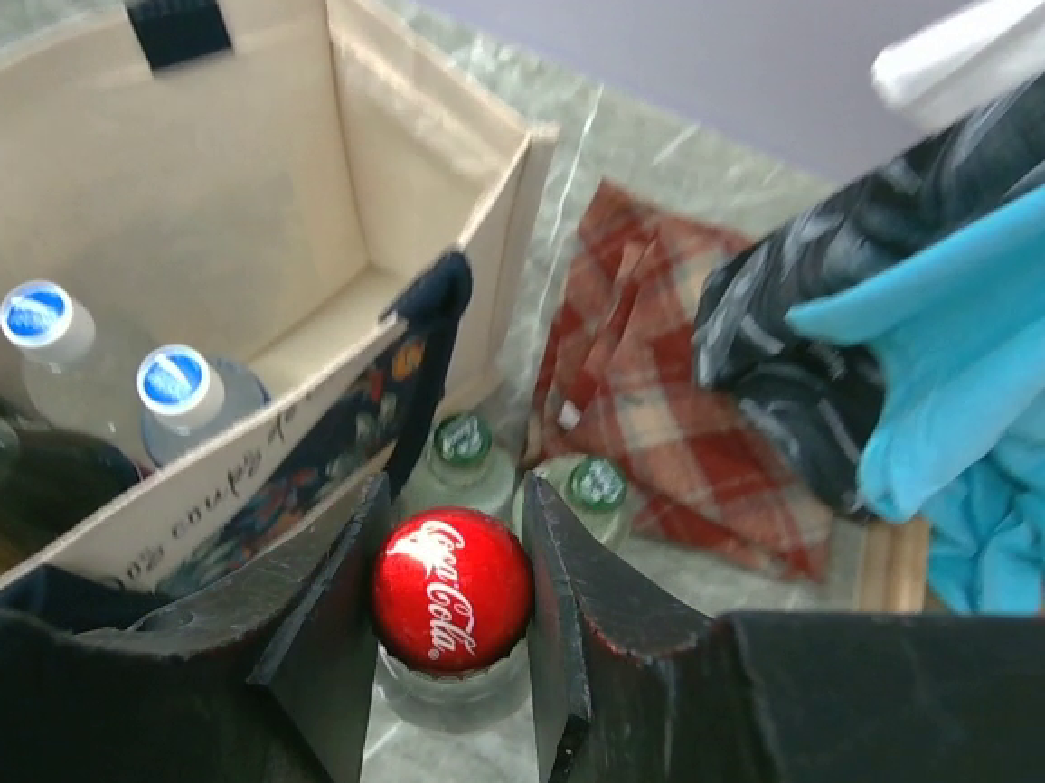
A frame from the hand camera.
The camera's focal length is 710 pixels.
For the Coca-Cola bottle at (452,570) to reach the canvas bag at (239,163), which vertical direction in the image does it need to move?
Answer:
Up
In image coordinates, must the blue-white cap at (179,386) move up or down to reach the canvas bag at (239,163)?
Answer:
Up
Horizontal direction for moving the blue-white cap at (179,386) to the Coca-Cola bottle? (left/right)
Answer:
Right
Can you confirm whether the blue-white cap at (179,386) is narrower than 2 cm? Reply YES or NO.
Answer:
NO
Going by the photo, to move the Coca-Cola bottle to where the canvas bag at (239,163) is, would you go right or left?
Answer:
Left
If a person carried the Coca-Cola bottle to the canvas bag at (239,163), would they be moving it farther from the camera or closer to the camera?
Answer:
Farther
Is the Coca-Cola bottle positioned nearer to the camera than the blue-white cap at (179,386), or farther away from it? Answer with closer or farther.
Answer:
Closer
